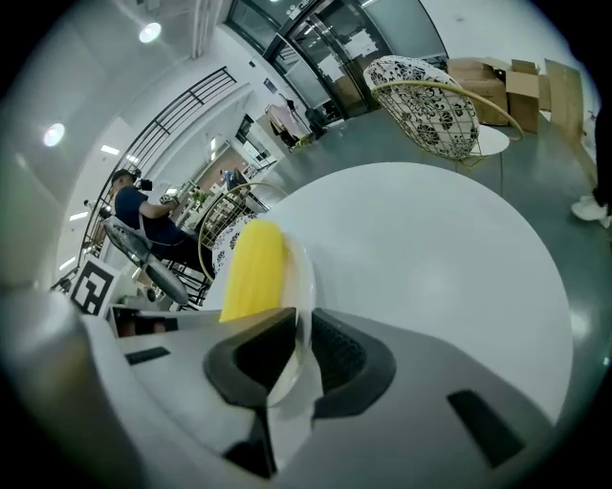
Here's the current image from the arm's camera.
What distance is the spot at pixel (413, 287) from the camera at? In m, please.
0.088 meters
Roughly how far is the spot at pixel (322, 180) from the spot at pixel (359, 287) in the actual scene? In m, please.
0.205 meters
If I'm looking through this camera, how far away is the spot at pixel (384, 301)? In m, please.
0.097 meters
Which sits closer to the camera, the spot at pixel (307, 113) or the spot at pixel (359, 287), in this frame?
the spot at pixel (359, 287)
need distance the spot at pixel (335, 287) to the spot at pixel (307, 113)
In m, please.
4.546 meters
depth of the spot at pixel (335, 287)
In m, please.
0.131 meters
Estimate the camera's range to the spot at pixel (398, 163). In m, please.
0.160 meters
